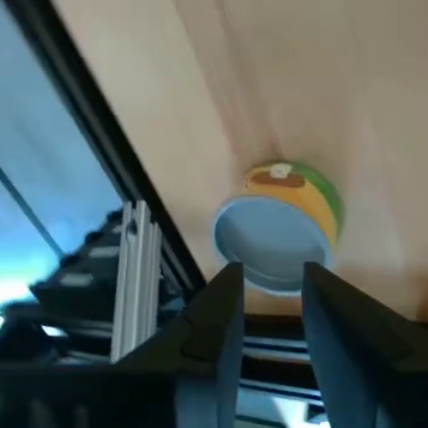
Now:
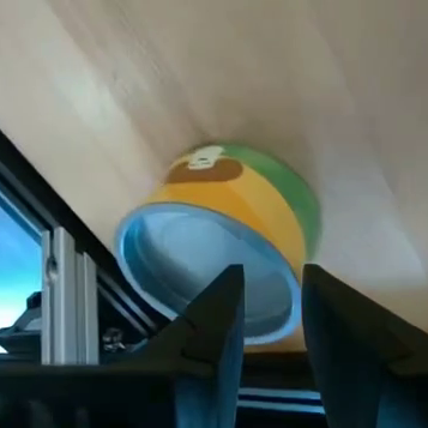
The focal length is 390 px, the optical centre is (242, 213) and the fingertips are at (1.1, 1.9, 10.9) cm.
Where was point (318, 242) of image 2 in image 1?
[342, 233]
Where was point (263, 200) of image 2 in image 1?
[316, 203]
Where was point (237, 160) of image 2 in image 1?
[302, 175]
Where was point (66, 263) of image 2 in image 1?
[144, 229]
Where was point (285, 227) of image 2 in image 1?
[328, 221]
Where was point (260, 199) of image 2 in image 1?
[315, 202]
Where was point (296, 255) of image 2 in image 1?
[332, 239]
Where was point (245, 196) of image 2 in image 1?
[306, 199]
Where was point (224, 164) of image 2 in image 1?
[294, 177]
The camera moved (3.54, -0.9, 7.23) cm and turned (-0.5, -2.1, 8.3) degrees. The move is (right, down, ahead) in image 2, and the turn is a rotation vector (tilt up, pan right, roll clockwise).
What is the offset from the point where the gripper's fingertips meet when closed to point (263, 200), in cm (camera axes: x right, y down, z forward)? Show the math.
In image 1: (316, 203)
Lens distortion: small
Corrected for the turn = (316, 203) rotated by (0.5, 2.1, -8.3) degrees = (328, 188)
Disparity in x = 328 - 263 = 65 px
Pixels from centre = 328 - 242 = 86 px
Depth = (focal length × move right - pixels from centre × move ahead) / disparity = (390 × 3.54 - 86 × 7.23) / 65 = (1380.6 - 621.78) / 65 = 758.82 / 65 = 11.7 cm
Right of the camera = (x - centre x) × depth / focal length = (263 - 242) × 11.7 / 390 = 0.6 cm
Down from the camera = (y - centre y) × depth / focal length = (200 - 213) × 11.7 / 390 = -0.4 cm
Offset = (right, down, depth) - fingertips = (0.6, -0.4, 11.7) - (1.1, 1.9, 10.9) = (-0.5, -2.3, 0.8) cm
Would the fingertips close on that exact spot? no
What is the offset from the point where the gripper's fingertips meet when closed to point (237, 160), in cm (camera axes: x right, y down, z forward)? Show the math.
In image 1: (302, 175)
Lens distortion: small
Corrected for the turn = (302, 175) rotated by (0.5, 2.1, -8.3) degrees = (310, 162)
Disparity in x = 310 - 237 = 73 px
Pixels from centre = 310 - 242 = 68 px
Depth = (focal length × move right - pixels from centre × move ahead) / disparity = (390 × 3.54 - 68 × 7.23) / 73 = (1380.6 - 491.64) / 73 = 888.96 / 73 = 12.2 cm
Right of the camera = (x - centre x) × depth / focal length = (237 - 242) × 12.2 / 390 = -0.2 cm
Down from the camera = (y - centre y) × depth / focal length = (160 - 213) × 12.2 / 390 = -1.7 cm
Offset = (right, down, depth) - fingertips = (-0.2, -1.7, 12.2) - (1.1, 1.9, 10.9) = (-1.3, -3.6, 1.3) cm
Would the fingertips close on that exact spot? no
